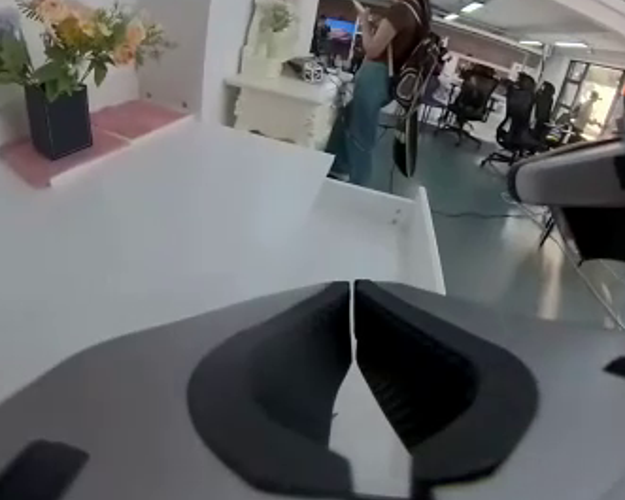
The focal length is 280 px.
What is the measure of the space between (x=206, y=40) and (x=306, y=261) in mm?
559

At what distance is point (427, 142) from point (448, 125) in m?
0.708

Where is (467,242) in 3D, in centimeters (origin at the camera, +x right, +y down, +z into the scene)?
(100.5, -0.2, 173.9)

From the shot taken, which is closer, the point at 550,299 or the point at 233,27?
the point at 233,27

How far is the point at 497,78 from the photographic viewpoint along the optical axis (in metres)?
2.800

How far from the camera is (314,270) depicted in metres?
0.549

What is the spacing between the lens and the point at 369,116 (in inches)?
57.77

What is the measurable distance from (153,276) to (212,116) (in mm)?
1012

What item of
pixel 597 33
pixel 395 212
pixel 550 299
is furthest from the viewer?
pixel 597 33

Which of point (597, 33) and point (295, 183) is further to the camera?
point (597, 33)

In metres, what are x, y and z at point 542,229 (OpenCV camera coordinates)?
(1.894, -0.044, 1.964)

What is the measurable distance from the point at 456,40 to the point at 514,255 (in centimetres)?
427.2

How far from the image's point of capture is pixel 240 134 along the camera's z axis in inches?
26.04

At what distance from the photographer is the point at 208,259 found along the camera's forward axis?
37.8 cm

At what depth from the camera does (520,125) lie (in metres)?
2.275

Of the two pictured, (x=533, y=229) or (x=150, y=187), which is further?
(x=533, y=229)

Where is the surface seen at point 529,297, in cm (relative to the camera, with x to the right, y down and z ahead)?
(122.2, 35.7, 143.7)

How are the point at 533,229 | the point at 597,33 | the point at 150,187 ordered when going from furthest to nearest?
the point at 597,33 → the point at 533,229 → the point at 150,187

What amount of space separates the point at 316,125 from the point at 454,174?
1921 millimetres

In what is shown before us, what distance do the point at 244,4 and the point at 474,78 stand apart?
11.403ft

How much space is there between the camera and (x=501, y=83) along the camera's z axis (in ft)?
9.418

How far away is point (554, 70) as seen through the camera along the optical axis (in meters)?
3.588

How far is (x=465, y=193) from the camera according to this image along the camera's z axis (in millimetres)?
2243
